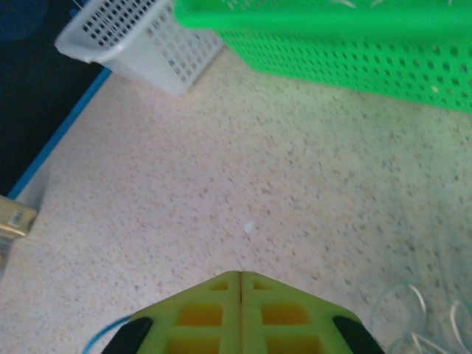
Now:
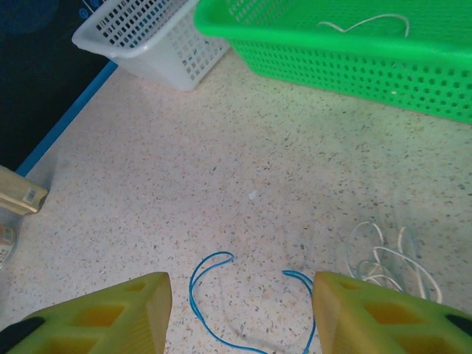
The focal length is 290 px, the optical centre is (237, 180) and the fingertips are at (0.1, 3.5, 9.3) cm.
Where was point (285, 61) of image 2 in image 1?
[284, 54]
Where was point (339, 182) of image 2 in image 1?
[360, 214]
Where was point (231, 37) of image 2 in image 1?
[218, 27]
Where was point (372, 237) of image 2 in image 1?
[407, 300]
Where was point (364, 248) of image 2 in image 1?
[397, 314]
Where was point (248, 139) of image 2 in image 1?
[246, 152]
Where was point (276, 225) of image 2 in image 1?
[277, 270]
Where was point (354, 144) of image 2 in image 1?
[379, 160]
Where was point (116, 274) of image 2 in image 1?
[93, 319]
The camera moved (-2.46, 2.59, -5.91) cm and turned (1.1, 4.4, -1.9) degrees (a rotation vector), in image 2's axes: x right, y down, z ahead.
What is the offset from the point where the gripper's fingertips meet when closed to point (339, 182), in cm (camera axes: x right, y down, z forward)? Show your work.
Same point in image 1: (360, 214)
Lens distortion: small
With the camera's turn undone = (360, 214) rotated by (-1.1, -4.4, 1.9) degrees = (334, 222)
Disparity in y = 222 - 182 = 40 px
Pixels from centre = 222 - 180 = 42 px
Depth = (focal length * move down - pixels from centre * move ahead) / disparity = (290 * 2.59 - 42 * (-5.91)) / 40 = (751.1 - (-248.22)) / 40 = 999.32 / 40 = 25.0 cm
Right of the camera = (x - centre x) * depth / focal length = (339 - 237) * 25.0 / 290 = 8.8 cm
Down from the camera = (y - centre y) * depth / focal length = (182 - 180) * 25.0 / 290 = 0.2 cm
From the fingertips = (right, down, depth) - fingertips = (8.8, 0.2, 25.0) - (0.1, 3.5, 9.3) = (8.7, -3.3, 15.7) cm
Would the fingertips close on that exact spot? no
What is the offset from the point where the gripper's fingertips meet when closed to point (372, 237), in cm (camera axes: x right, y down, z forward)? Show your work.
Same point in image 1: (407, 300)
Lens distortion: small
With the camera's turn undone = (407, 300) rotated by (-1.1, -4.4, 1.9) degrees = (376, 307)
Disparity in y = 307 - 237 = 70 px
Pixels from centre = 307 - 180 = 127 px
Depth = (focal length * move down - pixels from centre * move ahead) / disparity = (290 * 2.59 - 127 * (-5.91)) / 70 = (751.1 - (-750.57)) / 70 = 1501.67 / 70 = 21.5 cm
Right of the camera: about 10.1 cm
Down from the camera: about 4.3 cm
From the fingertips = (right, down, depth) - fingertips = (10.1, 4.3, 21.5) - (0.1, 3.5, 9.3) = (10.0, 0.8, 12.2) cm
Would the fingertips close on that exact spot? no
